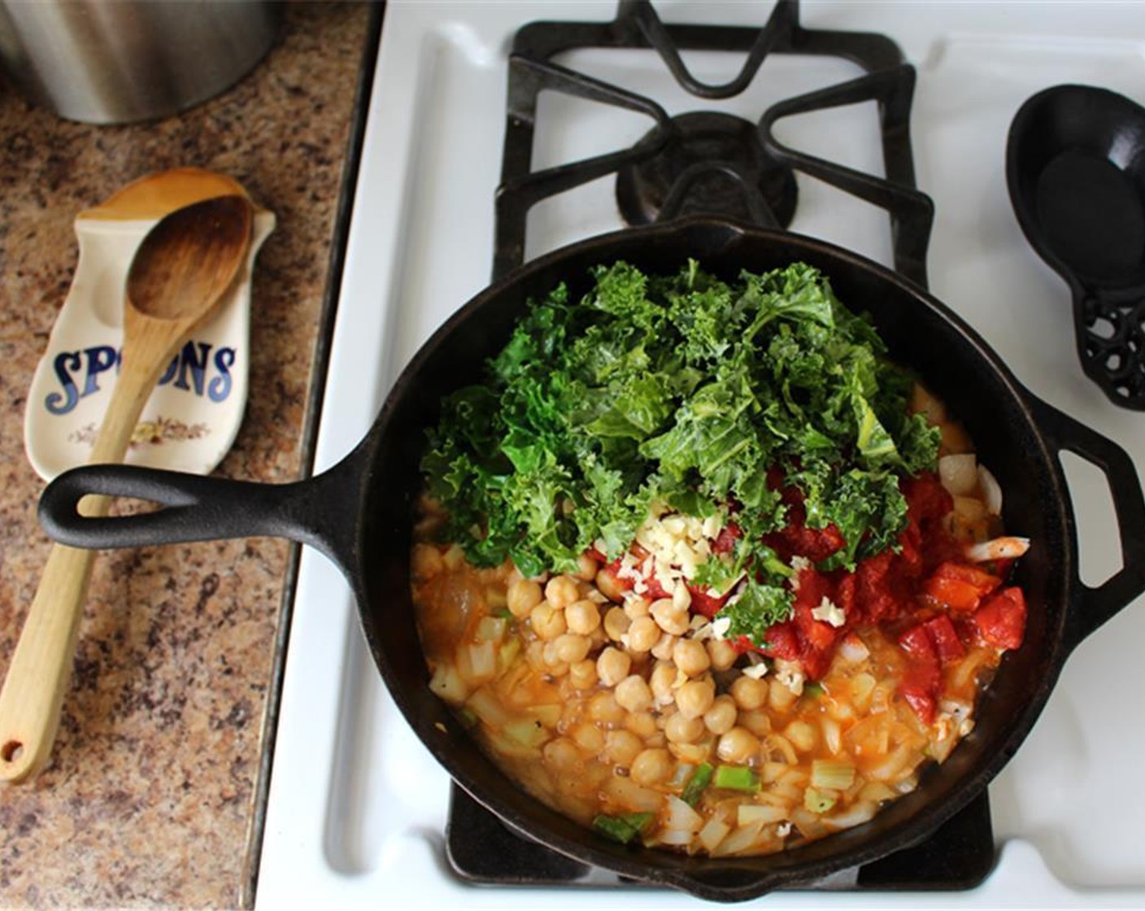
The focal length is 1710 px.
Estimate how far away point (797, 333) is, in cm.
74.3
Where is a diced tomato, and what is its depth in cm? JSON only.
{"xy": [959, 586], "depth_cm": 75.0}
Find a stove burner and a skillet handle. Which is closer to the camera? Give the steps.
Stove burner: pixel (707, 173), depth ≈ 84.8 cm
Skillet handle: pixel (206, 509), depth ≈ 68.7 cm
Compare the depths: 68.7 < 84.8
Closer to the camera: skillet handle
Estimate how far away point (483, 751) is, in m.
0.734
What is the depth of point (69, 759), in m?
0.760
